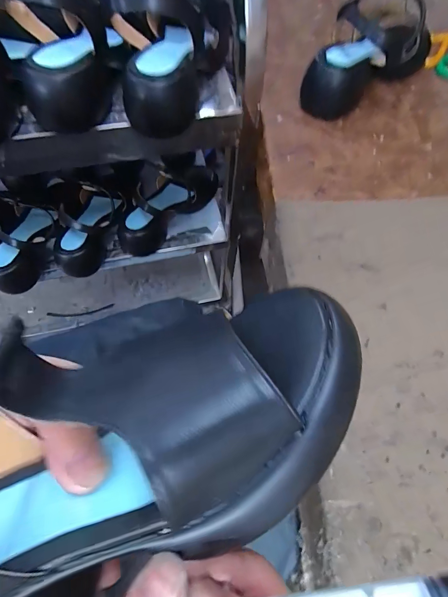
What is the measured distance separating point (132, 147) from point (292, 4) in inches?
18.74

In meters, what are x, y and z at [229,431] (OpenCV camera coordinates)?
(0.002, 0.052, 0.130)

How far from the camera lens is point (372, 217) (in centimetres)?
39.1

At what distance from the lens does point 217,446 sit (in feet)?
0.425

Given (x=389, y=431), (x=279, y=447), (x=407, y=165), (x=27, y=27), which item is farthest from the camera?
(x=407, y=165)

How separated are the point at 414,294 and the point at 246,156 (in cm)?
30.4

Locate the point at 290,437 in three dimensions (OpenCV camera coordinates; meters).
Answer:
(0.026, 0.054, 0.129)

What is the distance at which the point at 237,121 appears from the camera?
1.417 ft

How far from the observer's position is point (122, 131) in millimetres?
398

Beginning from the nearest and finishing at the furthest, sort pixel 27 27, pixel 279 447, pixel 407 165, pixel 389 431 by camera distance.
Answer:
1. pixel 279 447
2. pixel 389 431
3. pixel 27 27
4. pixel 407 165

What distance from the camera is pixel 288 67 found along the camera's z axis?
546 mm

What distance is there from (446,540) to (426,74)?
0.624m

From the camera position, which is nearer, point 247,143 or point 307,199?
point 307,199

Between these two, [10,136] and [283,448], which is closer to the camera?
[283,448]

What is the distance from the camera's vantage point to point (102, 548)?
13.1 cm

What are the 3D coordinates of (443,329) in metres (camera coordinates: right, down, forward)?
(0.225, 0.032, 0.344)

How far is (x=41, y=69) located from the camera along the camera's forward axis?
0.331 m

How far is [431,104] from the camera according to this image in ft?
1.641

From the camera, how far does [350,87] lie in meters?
0.463

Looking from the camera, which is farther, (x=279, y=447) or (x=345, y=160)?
(x=345, y=160)

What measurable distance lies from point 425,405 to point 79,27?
593 mm

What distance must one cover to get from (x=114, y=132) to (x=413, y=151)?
0.391 m

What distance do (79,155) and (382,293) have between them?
0.393 metres
